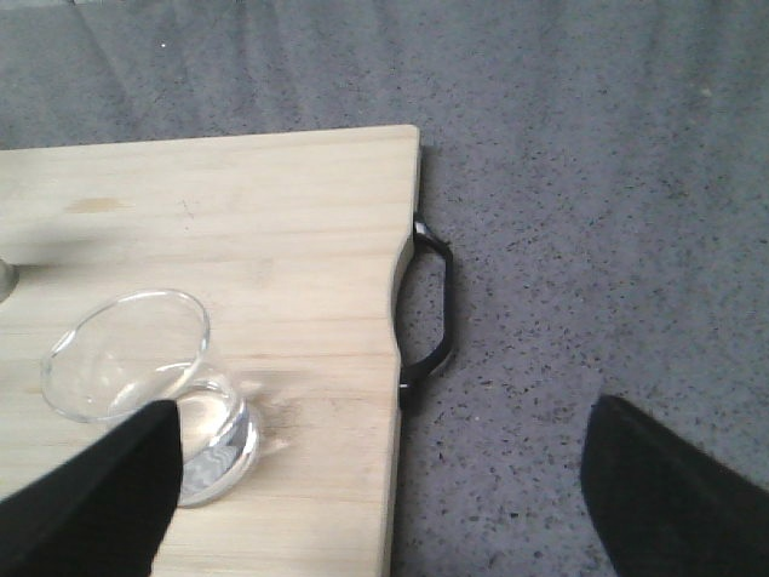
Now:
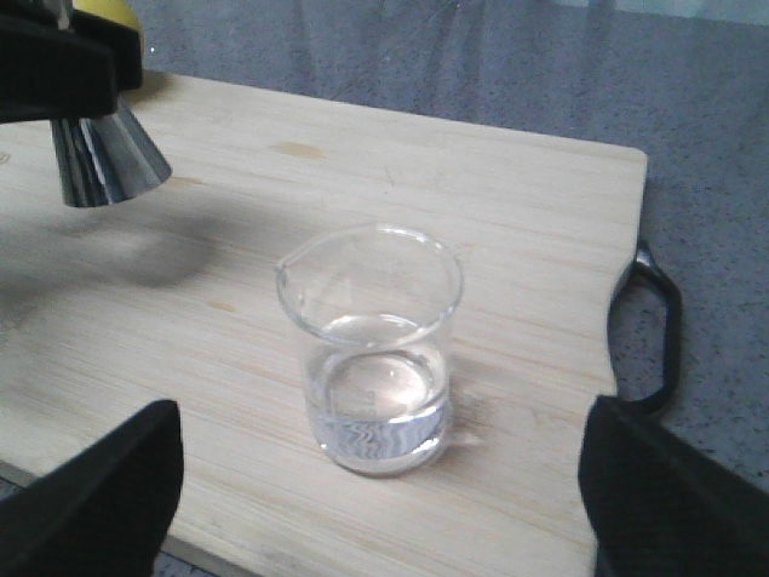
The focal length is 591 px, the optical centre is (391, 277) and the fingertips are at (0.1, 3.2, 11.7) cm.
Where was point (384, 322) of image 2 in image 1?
[162, 374]
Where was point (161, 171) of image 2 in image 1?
out of view
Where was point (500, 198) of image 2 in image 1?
[293, 205]
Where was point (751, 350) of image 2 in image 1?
[517, 284]
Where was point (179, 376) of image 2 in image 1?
[8, 470]
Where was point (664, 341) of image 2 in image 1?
[443, 298]
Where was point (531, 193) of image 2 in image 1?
[319, 193]
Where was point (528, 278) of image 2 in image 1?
[323, 277]
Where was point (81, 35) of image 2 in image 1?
out of view
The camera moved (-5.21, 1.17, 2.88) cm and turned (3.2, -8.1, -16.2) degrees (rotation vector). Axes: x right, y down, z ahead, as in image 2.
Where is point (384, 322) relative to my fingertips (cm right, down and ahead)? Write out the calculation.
Same point in image 1: (162, 374)
Lens distortion: small
With the camera's turn undone = (162, 374) rotated by (-3.2, 8.1, 16.2) degrees = (230, 349)
Parallax in x = 230 − 384 = -154 px
Pixels from centre = 230 − 391 = -161 px
Depth = (focal length × move right − pixels from centre × move ahead) ÷ parallax = (591 × (-5.21) − (-161) × 2.88) ÷ (-154) = (-3079.11 − (-463.68)) ÷ (-154) = -2615.43 ÷ (-154) = 17.0 cm
Right of the camera = (x − centre x) × depth ÷ focal length = (384 − 391) × 17.0 ÷ 591 = -0.2 cm
Down from the camera = (y − centre y) × depth ÷ focal length = (322 − 277) × 17.0 ÷ 591 = 1.3 cm
Offset = (right, down, depth) − fingertips = (-0.2, 1.3, 17.0) − (0.1, 3.2, 11.7) = (-0.3, -1.9, 5.3) cm
Between the fingers? no
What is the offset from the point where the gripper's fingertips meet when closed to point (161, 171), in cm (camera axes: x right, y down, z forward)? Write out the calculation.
Same point in image 1: out of view, so can't triangulate
Depth ≈ 23.1 cm
Right of the camera = (x − centre x) × depth ÷ focal length = (161 − 391) × 23.1 ÷ 591 = -9.0 cm
Down from the camera = (y − centre y) × depth ÷ focal length = (171 − 277) × 23.1 ÷ 591 = -4.1 cm
Offset = (right, down, depth) − fingertips = (-9.0, -4.1, 23.1) − (0.1, 3.2, 11.7) = (-9.1, -7.3, 11.4) cm
Between the fingers? no
